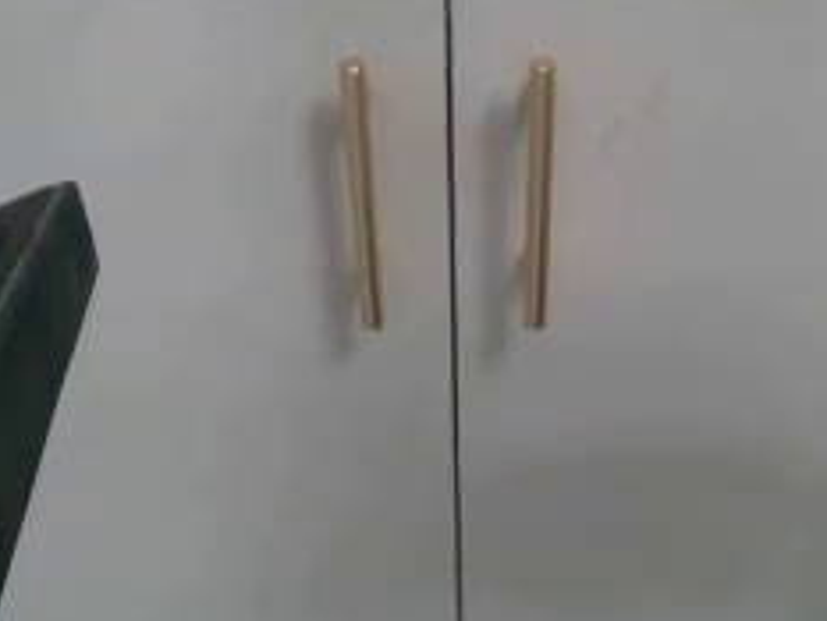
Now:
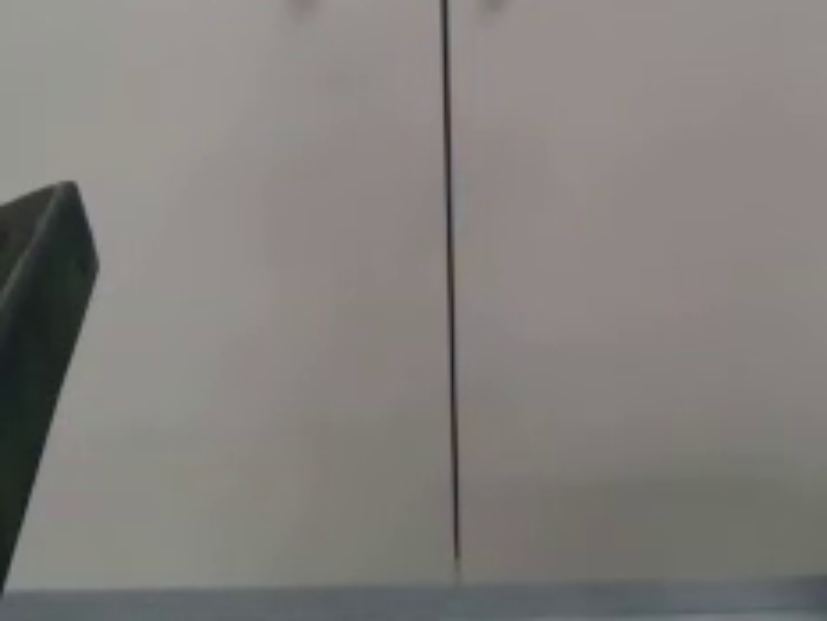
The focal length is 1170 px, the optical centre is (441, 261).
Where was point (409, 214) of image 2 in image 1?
[423, 499]
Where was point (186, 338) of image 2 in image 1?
[237, 583]
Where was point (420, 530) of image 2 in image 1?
out of view
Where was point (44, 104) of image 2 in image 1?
[128, 428]
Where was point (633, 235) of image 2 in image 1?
[607, 512]
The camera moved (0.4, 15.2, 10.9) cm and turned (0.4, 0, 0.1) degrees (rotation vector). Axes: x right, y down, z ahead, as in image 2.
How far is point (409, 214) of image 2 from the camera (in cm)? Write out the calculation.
In image 1: (423, 499)
Lens distortion: small
Without the rotation = (423, 499) rotated by (-0.4, 0, -0.1) degrees = (423, 508)
Shift in y = 508 - 214 = 294 px
Pixels from centre = 508 - 261 = 247 px
Depth = (focal length × move down - pixels from centre × move ahead) / shift = (1170 × 15.2 - 247 × 10.9) / 294 = (17784 - 2692.3) / 294 = 15091.7 / 294 = 51.3 cm
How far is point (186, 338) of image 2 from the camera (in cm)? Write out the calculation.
In image 1: (237, 583)
Lens distortion: small
Without the rotation = (237, 583) rotated by (-0.4, 0, -0.1) degrees = (237, 592)
Shift in y = 592 - 338 = 254 px
Pixels from centre = 592 - 261 = 331 px
Depth = (focal length × move down - pixels from centre × move ahead) / shift = (1170 × 15.2 - 331 × 10.9) / 254 = (17784 - 3607.9) / 254 = 14176.1 / 254 = 55.8 cm
